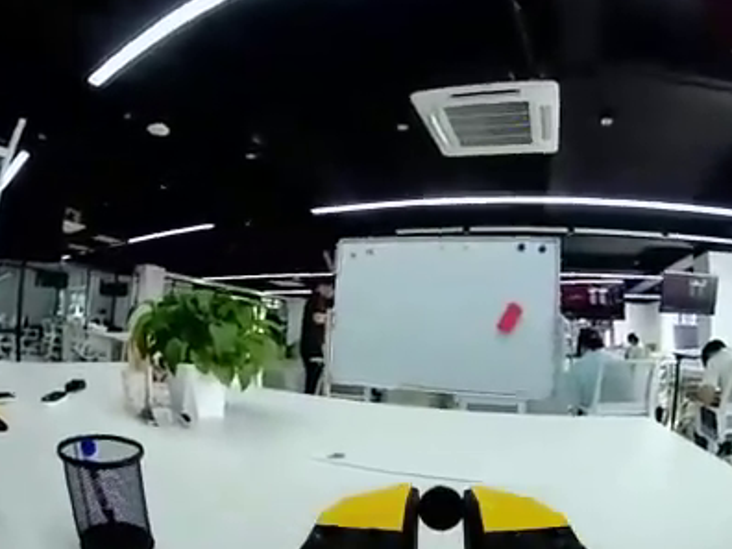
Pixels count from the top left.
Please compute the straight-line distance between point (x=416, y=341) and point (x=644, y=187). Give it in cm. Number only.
345.4
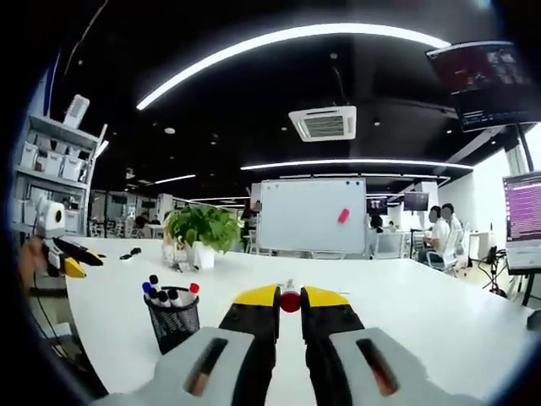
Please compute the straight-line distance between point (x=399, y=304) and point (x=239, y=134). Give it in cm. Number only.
342.3
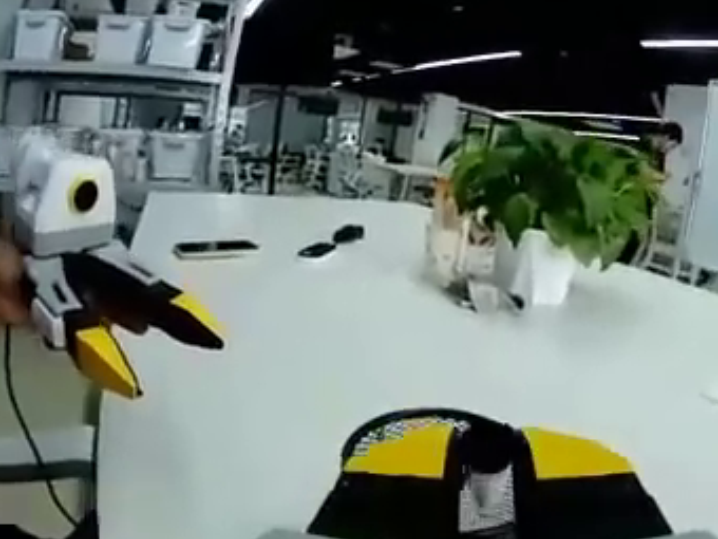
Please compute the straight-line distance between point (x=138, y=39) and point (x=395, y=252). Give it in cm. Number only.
190.3
